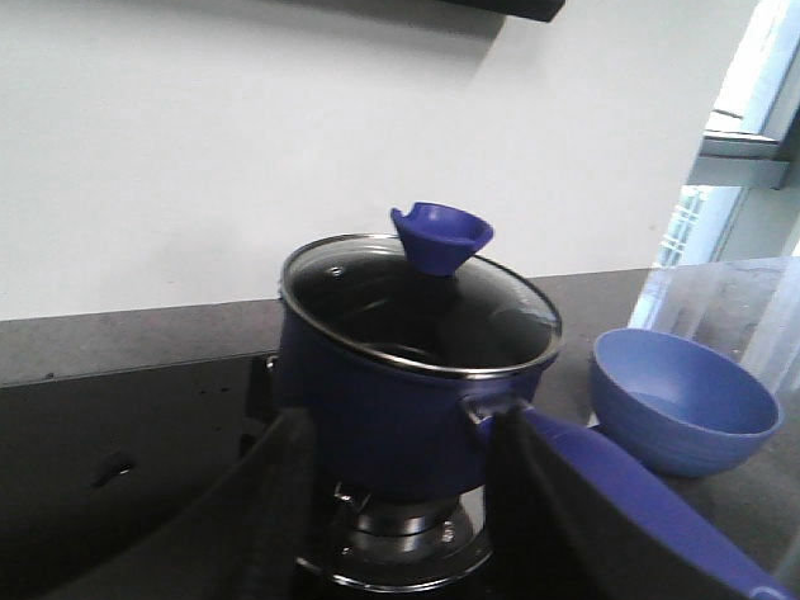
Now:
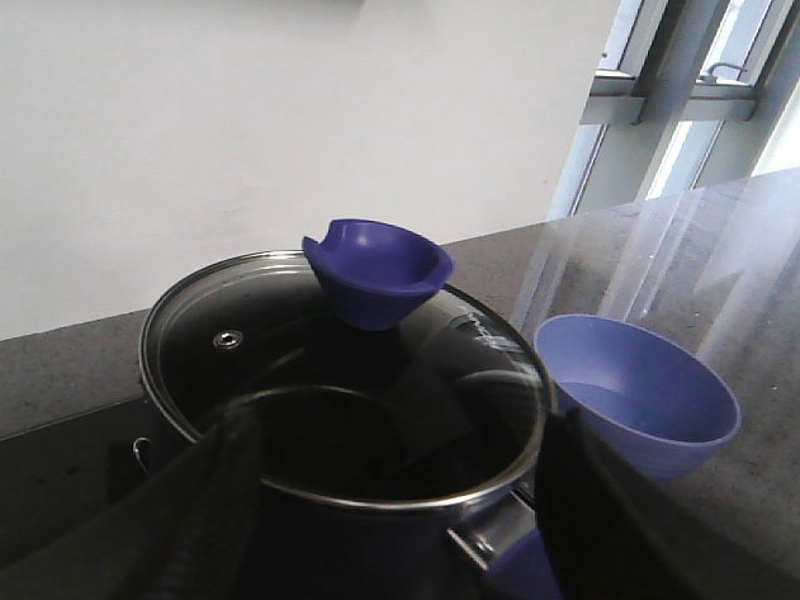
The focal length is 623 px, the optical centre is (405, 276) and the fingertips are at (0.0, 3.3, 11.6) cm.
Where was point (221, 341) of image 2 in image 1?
[331, 271]
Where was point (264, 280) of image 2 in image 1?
[368, 254]
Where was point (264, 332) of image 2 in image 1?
[361, 283]
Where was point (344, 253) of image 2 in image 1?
[420, 222]
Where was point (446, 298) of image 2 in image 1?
[492, 268]
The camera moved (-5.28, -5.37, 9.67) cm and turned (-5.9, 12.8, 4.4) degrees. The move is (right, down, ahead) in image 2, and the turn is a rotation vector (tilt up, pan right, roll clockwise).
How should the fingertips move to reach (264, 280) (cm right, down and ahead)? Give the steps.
Same point in image 1: (368, 254)
Lens distortion: small
Without the rotation = (368, 254) rotated by (5.9, -12.8, -4.4) degrees = (219, 196)
Disparity in y = 196 - 280 = -84 px
Pixels from centre = 196 - 276 = -80 px
Depth = (focal length × move down - pixels from centre × move ahead) / disparity = (623 × (-5.37) - (-80) × 9.67) / (-84) = (-3345.51 - (-773.6)) / (-84) = -2571.91 / (-84) = 30.6 cm
Right of the camera = (x - centre x) × depth / focal length = (264 - 405) × 30.6 / 623 = -6.9 cm
Down from the camera = (y - centre y) × depth / focal length = (280 - 276) × 30.6 / 623 = 0.2 cm
From the fingertips = (right, down, depth) - fingertips = (-6.9, 0.2, 30.6) - (0.0, 3.3, 11.6) = (-6.9, -3.1, 19.0) cm
Would the fingertips close on that exact spot? no
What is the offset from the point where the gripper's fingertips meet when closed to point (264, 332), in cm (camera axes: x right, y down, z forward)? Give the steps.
Same point in image 1: (361, 283)
Lens distortion: small
Without the rotation = (361, 283) rotated by (5.9, -12.8, -4.4) degrees = (214, 226)
Disparity in y = 226 - 332 = -106 px
Pixels from centre = 226 - 276 = -50 px
Depth = (focal length × move down - pixels from centre × move ahead) / disparity = (623 × (-5.37) - (-50) × 9.67) / (-106) = (-3345.51 - (-483.5)) / (-106) = -2862.01 / (-106) = 27.0 cm
Right of the camera = (x - centre x) × depth / focal length = (264 - 405) × 27.0 / 623 = -6.1 cm
Down from the camera = (y - centre y) × depth / focal length = (332 - 276) × 27.0 / 623 = 2.4 cm
From the fingertips = (right, down, depth) - fingertips = (-6.1, 2.4, 27.0) - (0.0, 3.3, 11.6) = (-6.1, -0.9, 15.4) cm
Would the fingertips close on that exact spot? no
